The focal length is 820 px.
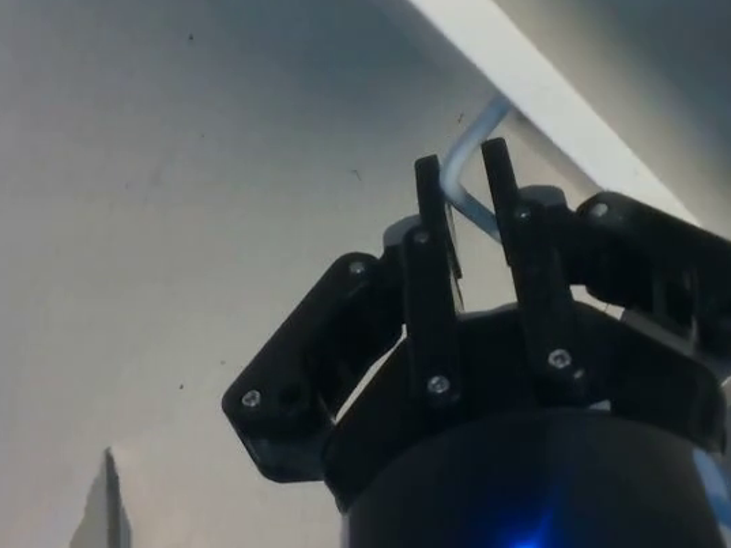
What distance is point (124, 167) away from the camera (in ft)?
1.661

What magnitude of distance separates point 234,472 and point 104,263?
21.7 centimetres

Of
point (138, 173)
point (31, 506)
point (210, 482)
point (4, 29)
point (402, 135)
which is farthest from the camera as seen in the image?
point (210, 482)

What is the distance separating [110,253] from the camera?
1.742 ft

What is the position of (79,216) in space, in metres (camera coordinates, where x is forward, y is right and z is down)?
(0.512, -0.176, -0.035)

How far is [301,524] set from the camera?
28.04 inches

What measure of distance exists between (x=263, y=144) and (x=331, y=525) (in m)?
0.364

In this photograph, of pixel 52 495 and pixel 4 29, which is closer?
pixel 4 29

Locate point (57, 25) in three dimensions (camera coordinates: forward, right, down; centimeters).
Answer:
(45.6, -16.7, -13.5)

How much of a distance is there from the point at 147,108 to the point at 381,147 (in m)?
0.155

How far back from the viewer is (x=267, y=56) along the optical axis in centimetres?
50.5

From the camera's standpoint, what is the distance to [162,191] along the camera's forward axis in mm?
522

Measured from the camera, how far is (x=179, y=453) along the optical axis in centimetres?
62.9

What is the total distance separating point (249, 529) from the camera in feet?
2.278

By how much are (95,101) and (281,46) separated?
113 mm

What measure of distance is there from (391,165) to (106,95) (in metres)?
0.190

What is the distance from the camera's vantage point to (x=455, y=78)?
55.6cm

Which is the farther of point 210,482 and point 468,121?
point 210,482

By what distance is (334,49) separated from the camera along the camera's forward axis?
51.7cm

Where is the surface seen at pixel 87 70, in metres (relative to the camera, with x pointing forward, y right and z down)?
(0.473, -0.156, -0.115)

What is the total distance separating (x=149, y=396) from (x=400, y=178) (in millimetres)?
238

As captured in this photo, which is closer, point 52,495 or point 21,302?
point 21,302

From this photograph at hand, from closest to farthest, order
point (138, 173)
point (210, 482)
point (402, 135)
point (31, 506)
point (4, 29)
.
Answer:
1. point (4, 29)
2. point (138, 173)
3. point (402, 135)
4. point (31, 506)
5. point (210, 482)
